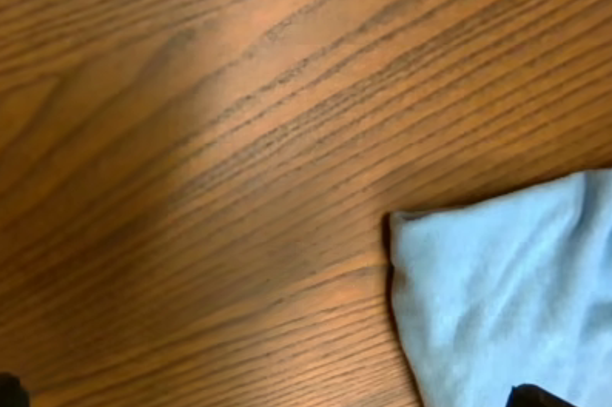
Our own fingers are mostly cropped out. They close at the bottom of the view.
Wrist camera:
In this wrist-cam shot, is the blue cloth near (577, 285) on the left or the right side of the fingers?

Right, as far as I can tell.

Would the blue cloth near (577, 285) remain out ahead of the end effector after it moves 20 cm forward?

no

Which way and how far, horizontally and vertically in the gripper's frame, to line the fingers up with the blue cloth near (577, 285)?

The gripper should go 15.4 cm to the right and 6.3 cm down.

